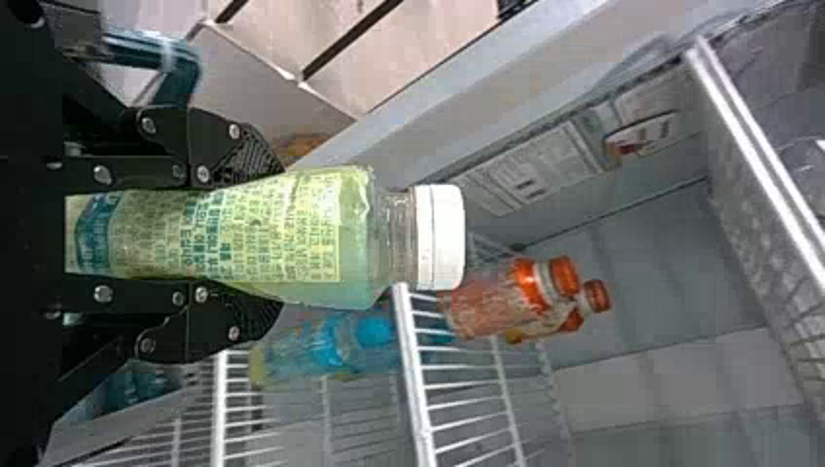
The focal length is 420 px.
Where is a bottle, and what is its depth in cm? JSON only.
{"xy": [302, 236], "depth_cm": 13.6}
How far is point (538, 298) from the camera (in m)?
0.388
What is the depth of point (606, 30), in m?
0.298
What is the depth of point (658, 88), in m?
0.363
